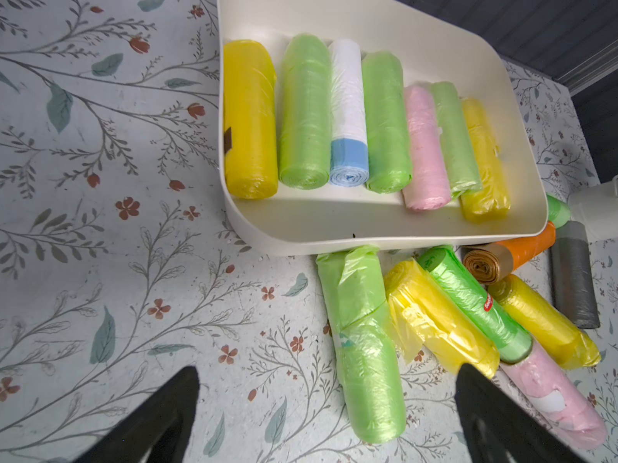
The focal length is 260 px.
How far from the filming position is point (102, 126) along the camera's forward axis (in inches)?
8.87

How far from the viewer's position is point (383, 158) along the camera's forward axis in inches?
10.22

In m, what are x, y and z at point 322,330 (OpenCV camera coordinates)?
(0.014, 0.087, 0.244)

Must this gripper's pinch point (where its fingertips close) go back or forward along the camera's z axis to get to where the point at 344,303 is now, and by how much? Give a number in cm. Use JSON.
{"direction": "forward", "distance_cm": 12.7}

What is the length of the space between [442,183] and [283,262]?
0.619 ft

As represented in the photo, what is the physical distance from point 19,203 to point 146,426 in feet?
0.70

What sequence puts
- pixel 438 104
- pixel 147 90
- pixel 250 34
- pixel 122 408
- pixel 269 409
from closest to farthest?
pixel 122 408, pixel 269 409, pixel 147 90, pixel 250 34, pixel 438 104

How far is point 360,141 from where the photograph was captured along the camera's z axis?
25.5 centimetres

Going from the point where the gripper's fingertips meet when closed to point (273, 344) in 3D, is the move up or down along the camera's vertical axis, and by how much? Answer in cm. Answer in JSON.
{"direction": "down", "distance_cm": 4.1}

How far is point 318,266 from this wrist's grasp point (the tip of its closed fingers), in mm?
149

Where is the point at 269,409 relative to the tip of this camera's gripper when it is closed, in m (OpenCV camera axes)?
(-0.038, 0.086, 0.119)

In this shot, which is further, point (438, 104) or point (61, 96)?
point (438, 104)

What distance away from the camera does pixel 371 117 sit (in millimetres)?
270

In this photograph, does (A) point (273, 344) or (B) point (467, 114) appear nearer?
(A) point (273, 344)

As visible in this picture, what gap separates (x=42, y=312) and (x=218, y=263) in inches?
4.41

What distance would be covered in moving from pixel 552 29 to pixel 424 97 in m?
0.45

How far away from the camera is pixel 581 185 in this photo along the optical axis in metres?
0.48

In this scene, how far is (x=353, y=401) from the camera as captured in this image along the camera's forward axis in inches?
8.15

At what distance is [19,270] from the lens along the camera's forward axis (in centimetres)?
18.6

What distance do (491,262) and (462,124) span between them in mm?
161

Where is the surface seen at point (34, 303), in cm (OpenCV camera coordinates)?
(-18.2, 4.5, 18.5)

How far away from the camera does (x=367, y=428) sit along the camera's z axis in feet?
0.65

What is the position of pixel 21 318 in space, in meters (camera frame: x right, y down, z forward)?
(-0.186, 0.053, 0.181)

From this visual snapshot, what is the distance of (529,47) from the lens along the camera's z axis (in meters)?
0.52

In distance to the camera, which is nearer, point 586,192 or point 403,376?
point 403,376

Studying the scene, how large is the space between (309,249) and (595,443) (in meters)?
0.38

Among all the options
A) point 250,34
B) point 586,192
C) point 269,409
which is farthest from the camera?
point 586,192
